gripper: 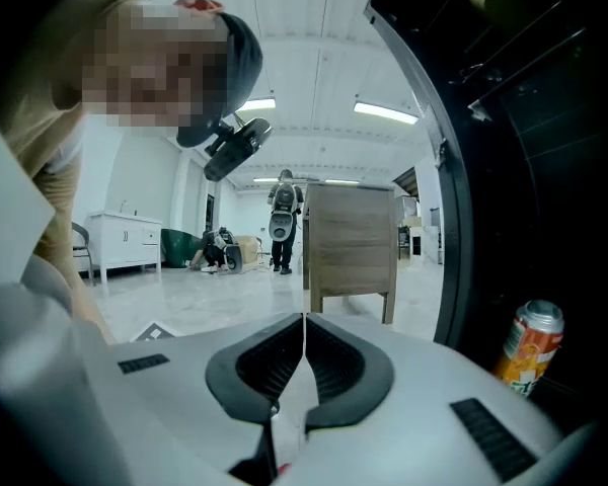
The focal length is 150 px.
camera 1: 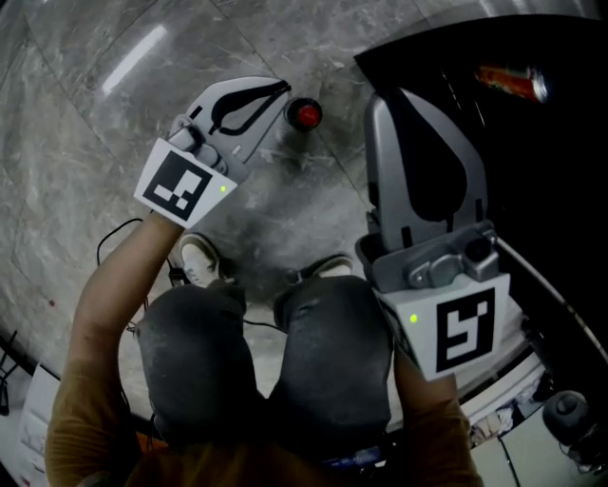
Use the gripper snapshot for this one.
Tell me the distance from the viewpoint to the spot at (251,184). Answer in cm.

About 515cm

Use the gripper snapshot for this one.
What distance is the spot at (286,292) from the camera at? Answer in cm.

About 139cm

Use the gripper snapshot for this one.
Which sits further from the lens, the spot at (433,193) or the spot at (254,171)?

The spot at (254,171)

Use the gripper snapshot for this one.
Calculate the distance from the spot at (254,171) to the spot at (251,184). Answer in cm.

About 83cm

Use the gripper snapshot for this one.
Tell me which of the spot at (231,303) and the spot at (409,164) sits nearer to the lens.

The spot at (231,303)

